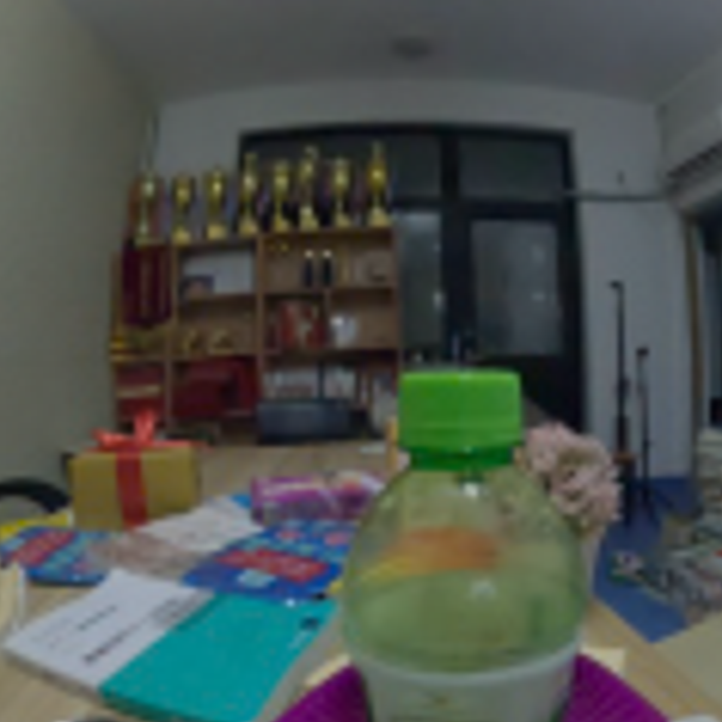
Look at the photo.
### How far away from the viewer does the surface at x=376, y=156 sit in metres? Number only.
3.20

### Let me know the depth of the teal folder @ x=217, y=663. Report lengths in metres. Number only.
0.33

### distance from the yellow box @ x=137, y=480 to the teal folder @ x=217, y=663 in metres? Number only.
0.44

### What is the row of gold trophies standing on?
The trophies are standing on top of the wooden shelf unit.

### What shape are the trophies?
They are tall and slender, with narrow stems and wider bases.

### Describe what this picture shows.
A blurry indoor view shows a bottle with a green cap in front of a table with papers, a gift box and pale pink flowers, with a shelf unit and dark-framed doors behind.

